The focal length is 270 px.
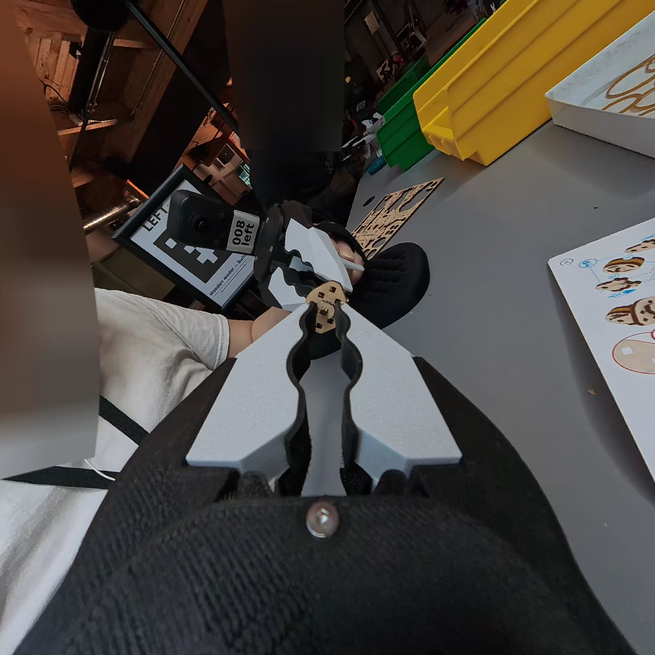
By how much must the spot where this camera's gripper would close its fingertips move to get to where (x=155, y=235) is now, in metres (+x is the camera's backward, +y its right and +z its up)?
(-0.521, -0.421, 0.212)

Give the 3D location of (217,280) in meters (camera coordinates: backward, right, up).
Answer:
(-0.759, -0.303, 0.130)

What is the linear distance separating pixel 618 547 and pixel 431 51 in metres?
2.17

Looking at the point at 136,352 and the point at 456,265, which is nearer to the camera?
the point at 456,265

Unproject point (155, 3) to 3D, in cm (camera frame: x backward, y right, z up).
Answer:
(-354.7, -221.7, 417.7)

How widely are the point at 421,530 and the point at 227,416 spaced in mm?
52

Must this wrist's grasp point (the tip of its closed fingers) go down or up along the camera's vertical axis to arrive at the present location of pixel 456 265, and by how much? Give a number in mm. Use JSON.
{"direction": "up", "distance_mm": 45}

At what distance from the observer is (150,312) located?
15.98 inches

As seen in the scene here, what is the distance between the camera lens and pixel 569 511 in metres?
0.11

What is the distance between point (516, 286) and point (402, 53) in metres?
2.63

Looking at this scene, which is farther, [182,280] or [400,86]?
[400,86]

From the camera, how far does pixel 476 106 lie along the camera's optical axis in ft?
0.97

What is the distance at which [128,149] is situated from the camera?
469.2cm

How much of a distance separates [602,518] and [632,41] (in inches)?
15.50

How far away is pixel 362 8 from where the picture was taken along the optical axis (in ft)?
15.16

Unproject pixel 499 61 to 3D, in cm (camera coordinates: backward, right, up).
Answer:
(-27.2, 17.0, 26.3)

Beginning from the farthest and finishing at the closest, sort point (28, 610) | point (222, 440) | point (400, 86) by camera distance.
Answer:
point (400, 86), point (28, 610), point (222, 440)

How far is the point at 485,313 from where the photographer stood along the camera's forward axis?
0.20 meters

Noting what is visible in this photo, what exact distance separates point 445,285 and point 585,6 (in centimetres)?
28.0

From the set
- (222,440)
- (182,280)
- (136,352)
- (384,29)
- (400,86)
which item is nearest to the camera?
(222,440)

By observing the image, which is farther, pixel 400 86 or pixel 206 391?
pixel 400 86

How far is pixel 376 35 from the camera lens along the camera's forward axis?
468.5cm

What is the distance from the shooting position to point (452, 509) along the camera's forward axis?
0.05m

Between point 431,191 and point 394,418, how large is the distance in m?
0.42

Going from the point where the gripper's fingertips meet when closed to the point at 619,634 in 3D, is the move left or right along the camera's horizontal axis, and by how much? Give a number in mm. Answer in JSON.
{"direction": "right", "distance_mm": 45}

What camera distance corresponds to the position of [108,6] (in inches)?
47.02

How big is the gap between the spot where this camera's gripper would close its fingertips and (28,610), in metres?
0.30
